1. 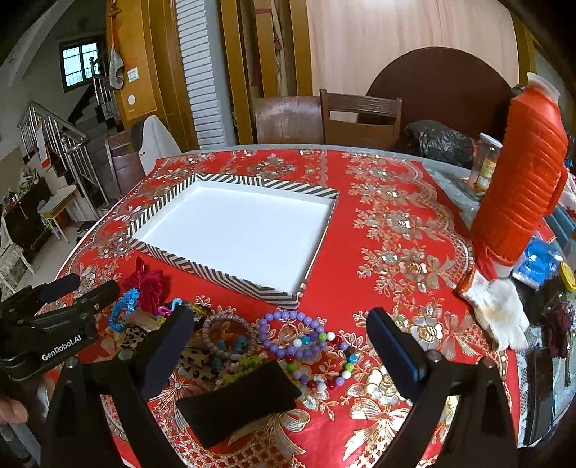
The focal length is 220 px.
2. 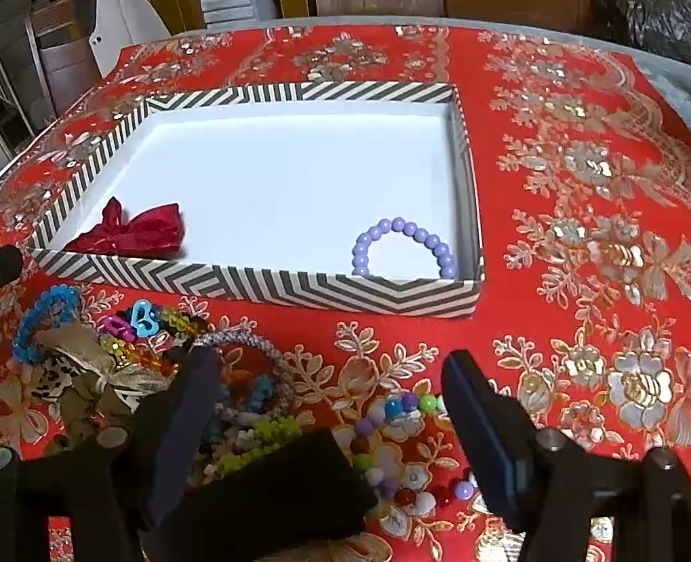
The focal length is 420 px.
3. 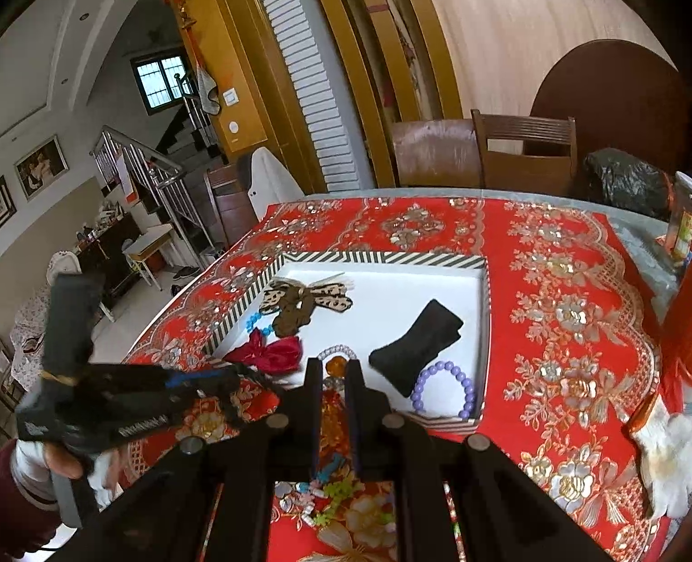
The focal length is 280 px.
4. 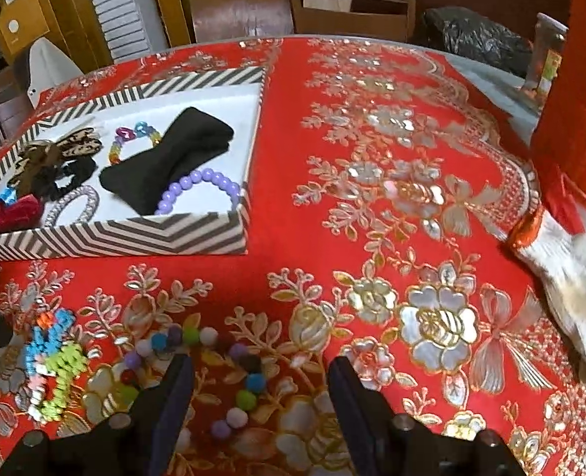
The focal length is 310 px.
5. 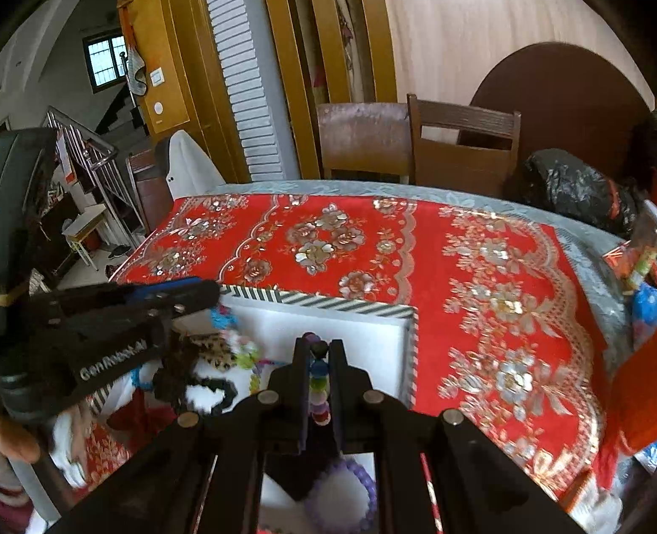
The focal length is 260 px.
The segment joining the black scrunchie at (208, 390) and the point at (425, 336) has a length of 24 cm.
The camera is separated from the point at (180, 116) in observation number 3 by 335 cm.
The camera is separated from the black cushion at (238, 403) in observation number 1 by 15 cm.
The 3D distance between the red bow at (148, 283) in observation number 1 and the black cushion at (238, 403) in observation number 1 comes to 20 cm.
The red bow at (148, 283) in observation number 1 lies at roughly 26 cm from the camera.
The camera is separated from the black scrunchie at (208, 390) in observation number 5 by 23 cm.
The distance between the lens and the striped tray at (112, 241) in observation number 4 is 17 cm.
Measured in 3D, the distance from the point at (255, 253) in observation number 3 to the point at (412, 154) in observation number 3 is 76 cm.
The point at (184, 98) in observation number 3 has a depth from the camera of 279 cm.
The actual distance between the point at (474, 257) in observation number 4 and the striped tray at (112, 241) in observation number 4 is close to 23 cm.
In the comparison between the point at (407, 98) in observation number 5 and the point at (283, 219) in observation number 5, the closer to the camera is the point at (283, 219) in observation number 5.
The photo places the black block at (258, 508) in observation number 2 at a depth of 16 cm.
